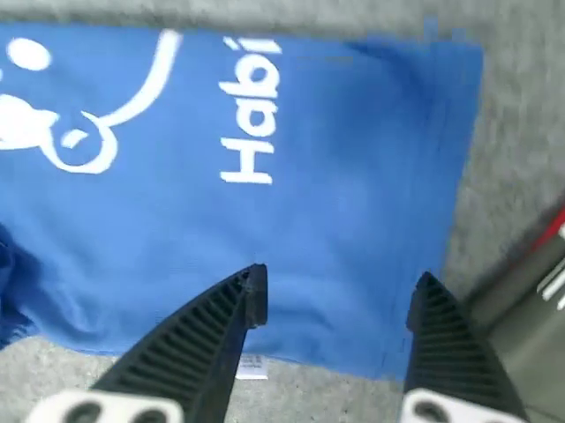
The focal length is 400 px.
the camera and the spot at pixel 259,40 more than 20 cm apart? No
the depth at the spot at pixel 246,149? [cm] 16.6 cm
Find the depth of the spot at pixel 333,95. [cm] 15.7 cm
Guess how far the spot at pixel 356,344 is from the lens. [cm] 20.5 cm
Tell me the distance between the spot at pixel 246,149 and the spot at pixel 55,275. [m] 0.114 m
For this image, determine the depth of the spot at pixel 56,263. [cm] 19.0 cm
